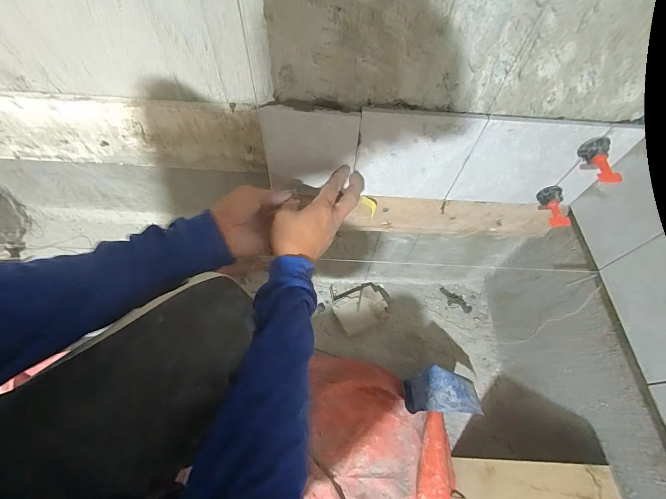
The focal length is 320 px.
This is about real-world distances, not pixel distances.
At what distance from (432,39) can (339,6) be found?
0.321 feet

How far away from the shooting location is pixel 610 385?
452 mm

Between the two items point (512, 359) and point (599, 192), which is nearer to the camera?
point (599, 192)

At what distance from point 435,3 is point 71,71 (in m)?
0.601

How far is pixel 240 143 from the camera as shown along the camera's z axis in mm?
646

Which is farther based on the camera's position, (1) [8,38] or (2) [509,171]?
(1) [8,38]

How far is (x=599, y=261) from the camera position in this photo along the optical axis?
0.448 meters

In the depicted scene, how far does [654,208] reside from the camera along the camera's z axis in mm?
391

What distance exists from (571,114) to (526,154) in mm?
63

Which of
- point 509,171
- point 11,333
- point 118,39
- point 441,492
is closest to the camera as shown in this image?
point 11,333

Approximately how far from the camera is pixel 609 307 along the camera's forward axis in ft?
1.482

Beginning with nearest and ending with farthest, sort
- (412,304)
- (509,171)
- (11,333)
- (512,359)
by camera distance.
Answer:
(11,333)
(509,171)
(512,359)
(412,304)

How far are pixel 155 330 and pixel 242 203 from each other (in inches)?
6.47

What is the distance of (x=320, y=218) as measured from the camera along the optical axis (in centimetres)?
38.5

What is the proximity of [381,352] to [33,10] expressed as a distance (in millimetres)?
860

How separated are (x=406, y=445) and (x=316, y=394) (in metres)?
0.209

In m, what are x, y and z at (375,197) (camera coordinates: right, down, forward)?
(0.067, -0.082, 0.501)

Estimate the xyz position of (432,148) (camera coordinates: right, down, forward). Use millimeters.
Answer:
(128, -131, 414)

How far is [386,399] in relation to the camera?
2.243ft

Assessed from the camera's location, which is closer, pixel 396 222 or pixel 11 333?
pixel 11 333

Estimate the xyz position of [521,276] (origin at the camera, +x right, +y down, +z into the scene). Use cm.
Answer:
(37.9, 5.5, 64.7)

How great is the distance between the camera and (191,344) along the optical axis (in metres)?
0.300

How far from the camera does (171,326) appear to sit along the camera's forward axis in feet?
0.978
